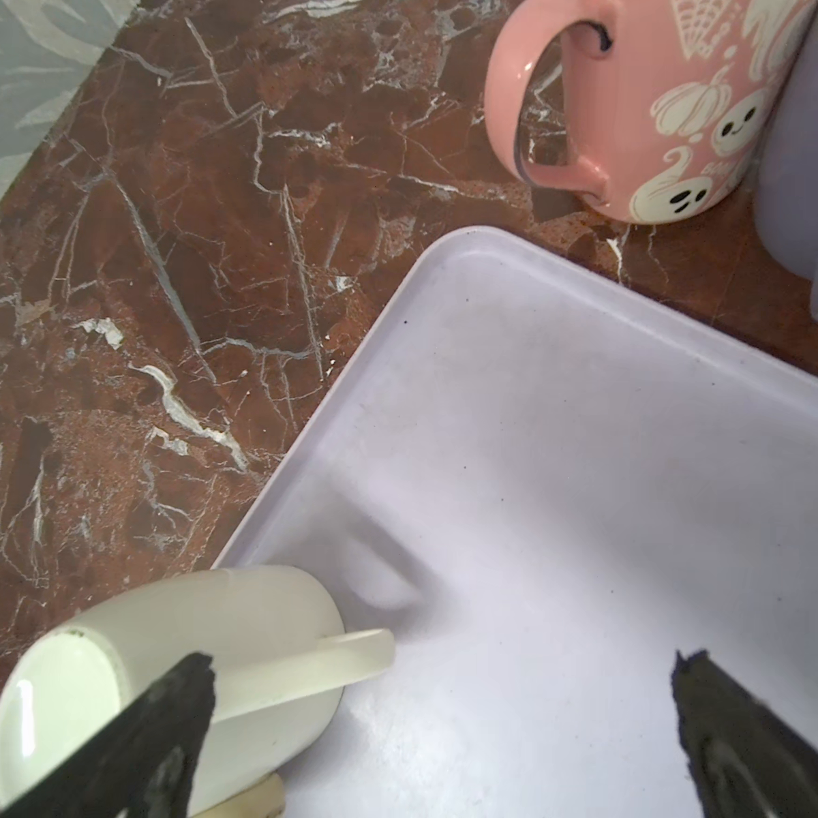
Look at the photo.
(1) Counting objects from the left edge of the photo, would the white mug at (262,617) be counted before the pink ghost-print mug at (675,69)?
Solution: yes
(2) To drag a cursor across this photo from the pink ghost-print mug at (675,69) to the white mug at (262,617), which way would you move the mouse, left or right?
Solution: left
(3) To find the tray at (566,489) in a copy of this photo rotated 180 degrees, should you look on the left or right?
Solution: left
